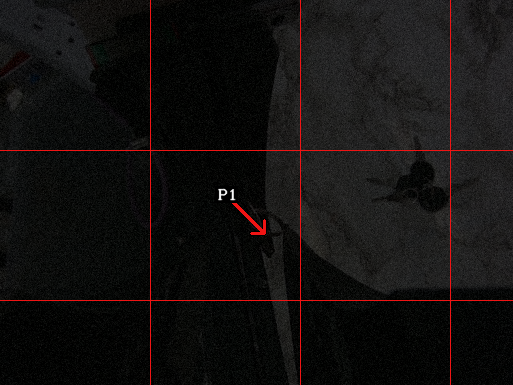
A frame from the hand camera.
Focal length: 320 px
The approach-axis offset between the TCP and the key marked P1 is 13 millimetres.
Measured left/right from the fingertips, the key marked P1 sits 9 millimetres right.
